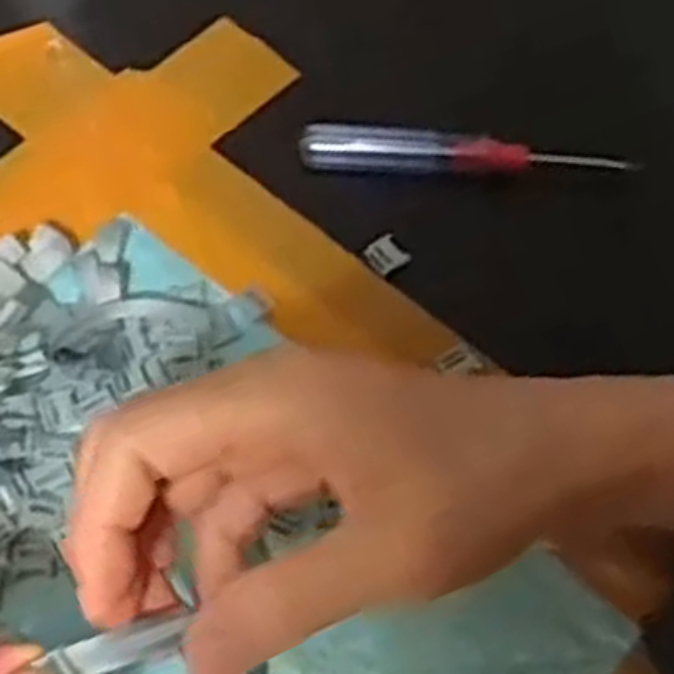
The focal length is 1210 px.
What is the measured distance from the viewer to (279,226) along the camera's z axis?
1.438 ft

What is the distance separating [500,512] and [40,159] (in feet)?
0.778

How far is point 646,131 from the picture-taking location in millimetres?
758

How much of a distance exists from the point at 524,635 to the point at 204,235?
0.179m

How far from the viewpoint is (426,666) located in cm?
36.0

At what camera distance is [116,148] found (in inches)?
17.74

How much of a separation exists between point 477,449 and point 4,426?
0.538 feet

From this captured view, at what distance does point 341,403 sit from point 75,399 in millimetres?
140

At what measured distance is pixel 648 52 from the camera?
73.9 centimetres

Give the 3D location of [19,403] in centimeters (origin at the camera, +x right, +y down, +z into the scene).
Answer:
(-10.2, 2.1, 39.8)

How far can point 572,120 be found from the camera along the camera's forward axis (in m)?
0.808

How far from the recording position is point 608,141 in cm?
78.7

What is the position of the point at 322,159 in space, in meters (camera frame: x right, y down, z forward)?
(-0.005, -0.066, 0.450)

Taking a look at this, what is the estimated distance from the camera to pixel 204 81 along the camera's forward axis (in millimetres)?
466

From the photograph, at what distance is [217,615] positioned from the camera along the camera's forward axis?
276mm

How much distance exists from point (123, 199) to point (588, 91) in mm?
437

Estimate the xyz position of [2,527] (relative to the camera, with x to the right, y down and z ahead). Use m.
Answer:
(-0.102, 0.058, 0.376)
